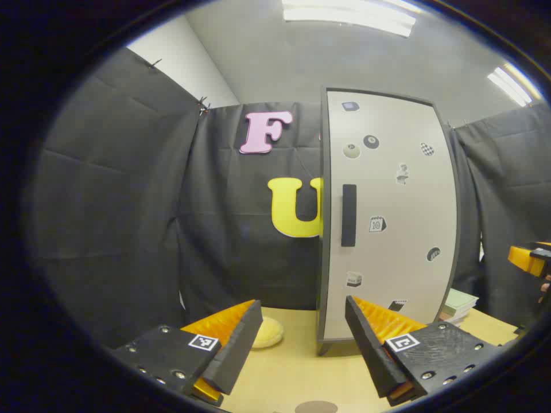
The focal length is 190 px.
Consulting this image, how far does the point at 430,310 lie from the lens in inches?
11.32

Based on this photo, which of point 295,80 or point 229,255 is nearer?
point 229,255

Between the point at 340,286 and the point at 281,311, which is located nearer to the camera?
the point at 340,286

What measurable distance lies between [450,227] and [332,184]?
0.345 meters

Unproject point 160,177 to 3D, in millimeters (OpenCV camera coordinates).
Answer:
(-607, -171, 818)

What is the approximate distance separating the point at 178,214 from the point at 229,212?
325 mm

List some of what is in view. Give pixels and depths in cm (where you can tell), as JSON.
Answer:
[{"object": "round brown coaster", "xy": [315, 407]}, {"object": "tall cabinet", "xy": [391, 218], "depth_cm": 33.8}, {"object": "black vertical handle", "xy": [348, 215], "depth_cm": 34.8}]

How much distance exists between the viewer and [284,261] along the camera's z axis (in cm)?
83.0

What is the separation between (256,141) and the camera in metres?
1.007

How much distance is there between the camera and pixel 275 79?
217.7cm

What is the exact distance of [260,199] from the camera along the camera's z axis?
35.92 inches

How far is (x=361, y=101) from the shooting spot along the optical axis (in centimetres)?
37.4

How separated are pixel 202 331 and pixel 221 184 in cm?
94.3

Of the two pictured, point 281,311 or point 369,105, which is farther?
point 281,311

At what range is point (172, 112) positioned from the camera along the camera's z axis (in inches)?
32.97

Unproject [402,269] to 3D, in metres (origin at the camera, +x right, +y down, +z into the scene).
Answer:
(0.287, 0.167, 0.325)

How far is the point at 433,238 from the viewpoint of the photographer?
0.313m

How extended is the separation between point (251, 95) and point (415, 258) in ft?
10.558
